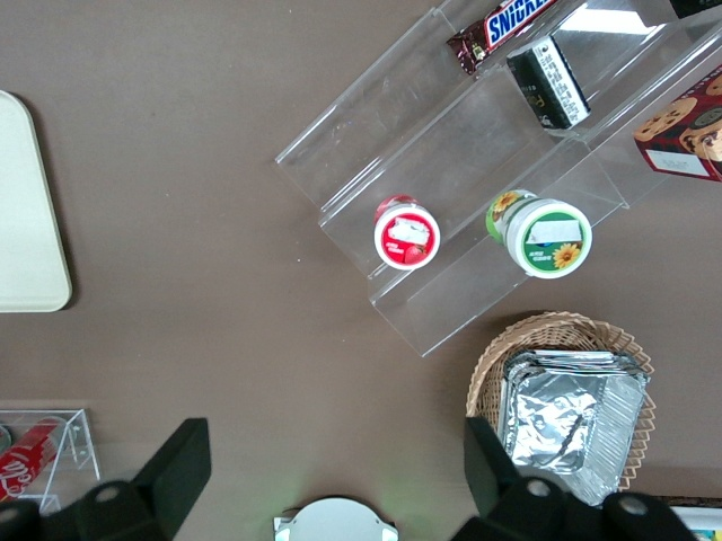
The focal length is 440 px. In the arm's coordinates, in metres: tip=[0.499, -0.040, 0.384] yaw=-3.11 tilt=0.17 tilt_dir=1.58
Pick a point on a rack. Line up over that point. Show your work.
Rack: at (430, 132)
Where the gripper would land: (360, 221)
Offset right in the image ~ 0.083 m
Offset up in the image ~ 0.102 m
Image right, in the arm's axes = (cos(yaw), sin(yaw)) = (cos(-3.11), sin(-3.11)) = (-1.000, -0.032)
Image up, in the arm's axes = (-sin(yaw), cos(yaw)) = (0.032, -1.000)
Move = offset right * image right + offset up * image up = 0.083 * (-1.000, -0.032) + 0.102 * (0.032, -1.000) = (-0.080, -0.105) m
New position = tip + move = (0.499, -0.040) + (-0.080, -0.105) = (0.419, -0.145) m
Distance to move = sqrt((-0.080)**2 + (-0.105)**2) = 0.132 m
Already lined up (within 0.02 m)? 0.132 >= 0.02, so no
